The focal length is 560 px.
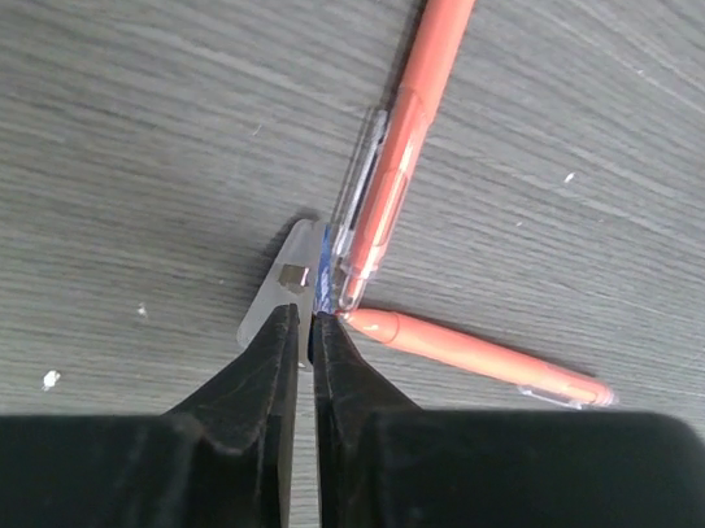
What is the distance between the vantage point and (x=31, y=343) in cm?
13.6

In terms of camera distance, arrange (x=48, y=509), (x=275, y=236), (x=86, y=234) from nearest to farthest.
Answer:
(x=48, y=509) → (x=86, y=234) → (x=275, y=236)

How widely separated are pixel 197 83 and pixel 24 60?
3.7cm

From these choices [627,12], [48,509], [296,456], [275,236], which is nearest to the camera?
[48,509]

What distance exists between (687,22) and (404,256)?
126 millimetres

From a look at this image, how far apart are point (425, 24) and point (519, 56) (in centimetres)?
3.8

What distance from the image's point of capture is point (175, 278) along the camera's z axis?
0.481ft

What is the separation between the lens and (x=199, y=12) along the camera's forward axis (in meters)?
0.13

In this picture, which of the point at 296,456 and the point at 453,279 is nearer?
the point at 296,456

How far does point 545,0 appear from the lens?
166mm

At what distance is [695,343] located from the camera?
274 mm

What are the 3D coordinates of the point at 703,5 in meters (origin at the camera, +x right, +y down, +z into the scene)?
(0.117, -0.087, 0.195)

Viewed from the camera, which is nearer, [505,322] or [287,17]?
[287,17]

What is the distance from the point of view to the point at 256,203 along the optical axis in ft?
0.49

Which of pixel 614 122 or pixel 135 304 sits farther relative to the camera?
pixel 614 122

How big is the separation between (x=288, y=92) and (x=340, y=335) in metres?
0.06

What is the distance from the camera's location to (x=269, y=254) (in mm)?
157

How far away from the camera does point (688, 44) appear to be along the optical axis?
199 millimetres

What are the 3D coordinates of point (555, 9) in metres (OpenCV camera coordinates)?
(0.060, -0.075, 0.169)

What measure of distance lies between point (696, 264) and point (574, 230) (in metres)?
0.08

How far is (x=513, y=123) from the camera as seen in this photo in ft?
0.58

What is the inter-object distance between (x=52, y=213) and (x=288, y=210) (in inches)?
2.34

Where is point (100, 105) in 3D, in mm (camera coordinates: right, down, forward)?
(-57, -36, 123)
